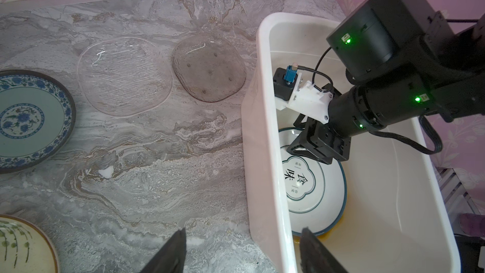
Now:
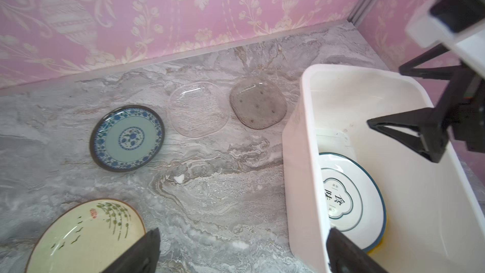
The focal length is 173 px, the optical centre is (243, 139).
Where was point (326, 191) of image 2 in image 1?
[289, 171]
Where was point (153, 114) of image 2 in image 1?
[54, 84]
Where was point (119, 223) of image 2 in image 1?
[13, 244]
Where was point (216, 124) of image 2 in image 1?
[156, 97]
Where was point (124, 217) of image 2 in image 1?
[21, 235]
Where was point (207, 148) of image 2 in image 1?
[145, 128]
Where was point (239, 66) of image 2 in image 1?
[185, 18]
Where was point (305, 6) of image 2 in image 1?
out of view
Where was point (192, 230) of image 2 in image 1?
[130, 234]
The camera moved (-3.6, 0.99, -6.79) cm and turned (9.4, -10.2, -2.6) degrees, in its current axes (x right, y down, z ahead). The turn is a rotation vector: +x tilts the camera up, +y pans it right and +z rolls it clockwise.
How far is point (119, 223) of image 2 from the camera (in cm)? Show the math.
Match in image 1: (13, 244)
Lens distortion: small, but non-square pixels can throw off triangulation
Depth: about 32.7 cm
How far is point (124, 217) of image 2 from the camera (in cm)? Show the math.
Match in image 1: (21, 235)
Lens distortion: small, but non-square pixels can throw off triangulation
Depth: about 32.9 cm
